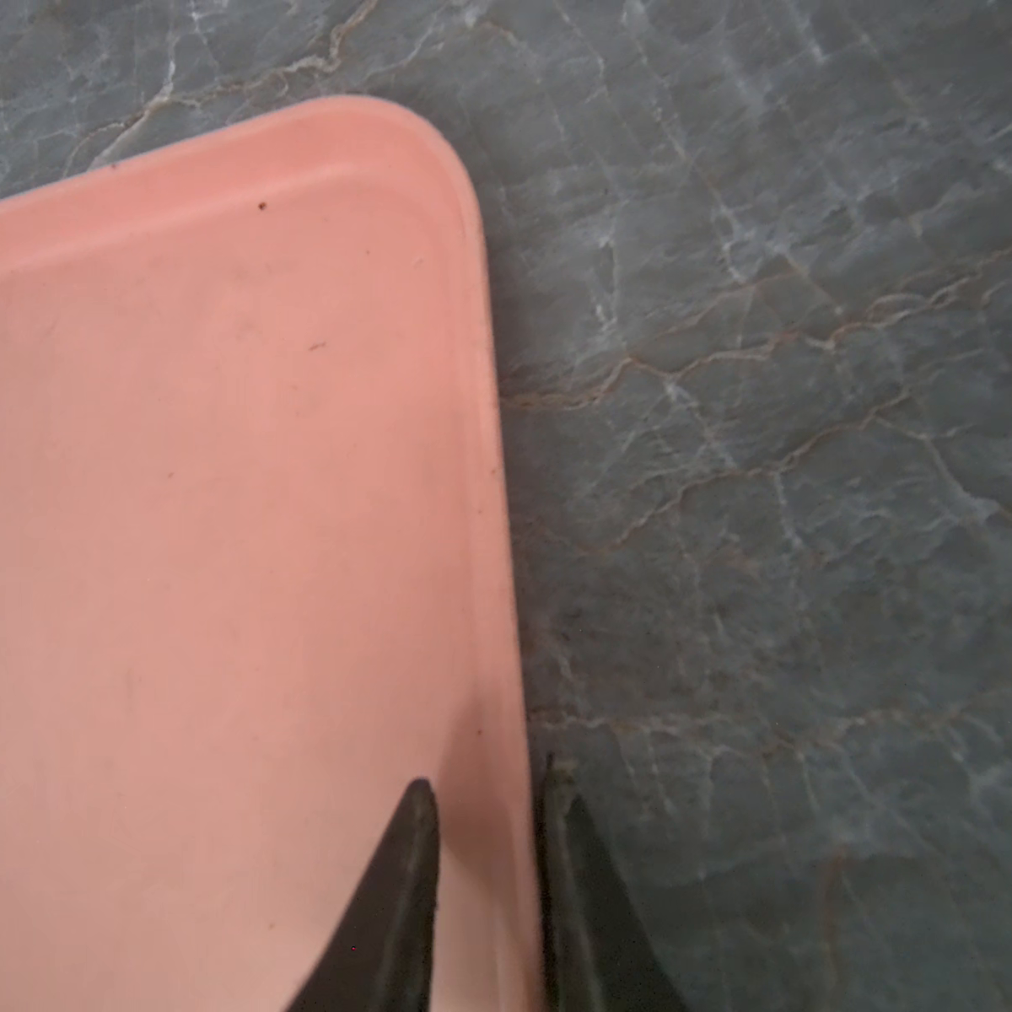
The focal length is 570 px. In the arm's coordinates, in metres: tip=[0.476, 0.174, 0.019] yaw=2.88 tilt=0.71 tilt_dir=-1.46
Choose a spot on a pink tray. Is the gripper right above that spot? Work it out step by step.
Pink tray: pixel (85, 609)
Where the gripper would land: (480, 812)
Offset right in the picture ~ -0.089 m
Offset up in the picture ~ 0.031 m
Picture right, in the arm's axes = (cos(yaw), sin(yaw)) = (cos(2.88), sin(2.88)) = (-0.966, 0.259)
Picture up, in the arm's axes = (-sin(yaw), cos(yaw)) = (-0.259, -0.966)
Move = offset right * picture right + offset up * picture up = -0.089 * (-0.966, 0.259) + 0.031 * (-0.259, -0.966) = (0.078, -0.053) m
Target = tip + move = (0.476, 0.174) + (0.078, -0.053) = (0.554, 0.121) m
Distance to move = sqrt(0.078**2 + (-0.053)**2) = 0.094 m
Lined up (within 0.02 m)? 0.094 >= 0.02, so no
